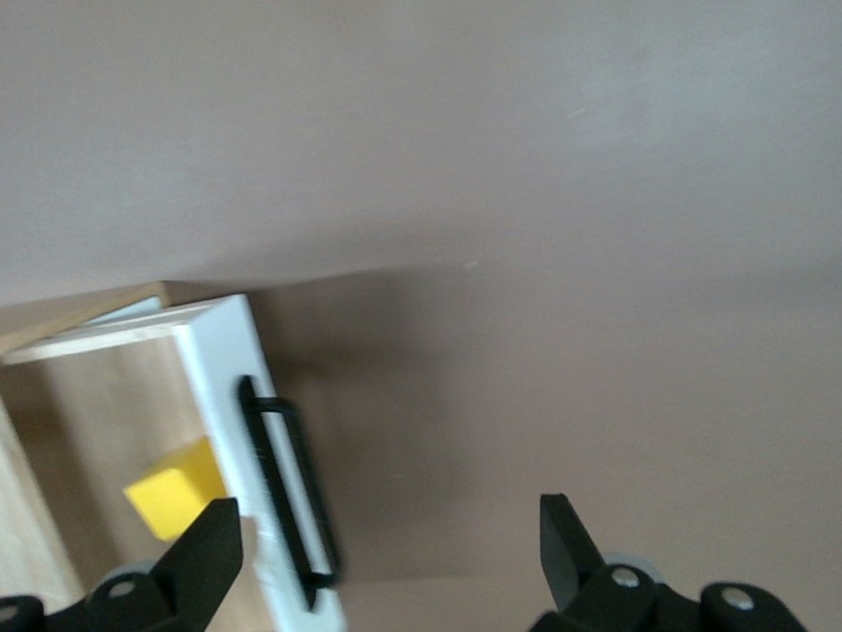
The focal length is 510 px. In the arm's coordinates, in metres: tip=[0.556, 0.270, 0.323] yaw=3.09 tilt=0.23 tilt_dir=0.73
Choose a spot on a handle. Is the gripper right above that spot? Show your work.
Handle: at (292, 494)
Going straight down, the gripper lands at: (466, 286)
Offset right in the picture ≈ -0.117 m
Offset up in the picture ≈ -0.127 m
Picture right, in the arm's axes = (cos(yaw), sin(yaw)) = (cos(3.09), sin(3.09)) = (-0.999, 0.052)
Picture up, in the arm's axes = (-sin(yaw), cos(yaw)) = (-0.052, -0.999)
Move = offset right × picture right + offset up × picture up = -0.117 × (-0.999, 0.052) + (-0.127) × (-0.052, -0.999) = (0.123, 0.121) m
Goal = tip + move = (0.556, 0.270) + (0.123, 0.121) = (0.679, 0.391) m
Distance to move = √(0.123² + 0.121²) = 0.173 m
Lined up (within 0.02 m)? 0.173 ≥ 0.02, so no
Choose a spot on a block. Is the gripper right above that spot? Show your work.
Block: at (176, 493)
Going straight down, the gripper lands at: (466, 286)
Offset right in the picture ≈ -0.201 m
Offset up in the picture ≈ -0.124 m
Picture right, in the arm's axes = (cos(yaw), sin(yaw)) = (cos(3.09), sin(3.09)) = (-0.999, 0.052)
Picture up, in the arm's axes = (-sin(yaw), cos(yaw)) = (-0.052, -0.999)
Move = offset right × picture right + offset up × picture up = -0.201 × (-0.999, 0.052) + (-0.124) × (-0.052, -0.999) = (0.207, 0.113) m
Goal = tip + move = (0.556, 0.270) + (0.207, 0.113) = (0.763, 0.383) m
Distance to move = √(0.207² + 0.113²) = 0.236 m
Lined up (within 0.02 m)? 0.236 ≥ 0.02, so no
